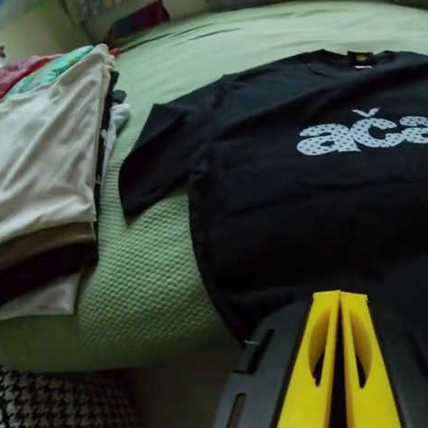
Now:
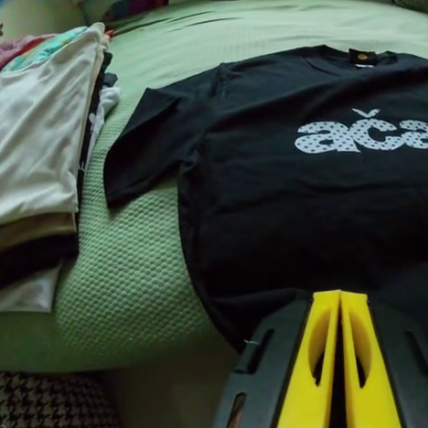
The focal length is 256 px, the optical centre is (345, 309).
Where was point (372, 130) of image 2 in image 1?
[372, 129]
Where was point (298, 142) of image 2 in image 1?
[300, 145]
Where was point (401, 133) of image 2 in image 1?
[401, 130]
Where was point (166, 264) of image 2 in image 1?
[180, 266]
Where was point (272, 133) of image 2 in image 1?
[275, 139]
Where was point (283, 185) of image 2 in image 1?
[286, 187]
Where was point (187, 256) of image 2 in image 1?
[199, 258]
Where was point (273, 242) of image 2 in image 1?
[279, 242]
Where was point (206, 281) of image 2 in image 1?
[217, 280]
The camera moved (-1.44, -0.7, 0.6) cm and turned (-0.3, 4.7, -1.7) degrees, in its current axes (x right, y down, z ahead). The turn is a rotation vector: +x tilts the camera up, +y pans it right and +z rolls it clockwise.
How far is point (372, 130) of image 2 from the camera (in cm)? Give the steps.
Same point in image 1: (372, 129)
Lens distortion: too large to triangulate
Depth by eye ≈ 27.0 cm
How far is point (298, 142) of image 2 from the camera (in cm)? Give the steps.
Same point in image 1: (300, 145)
Lens distortion: too large to triangulate
Depth by eye ≈ 24.2 cm
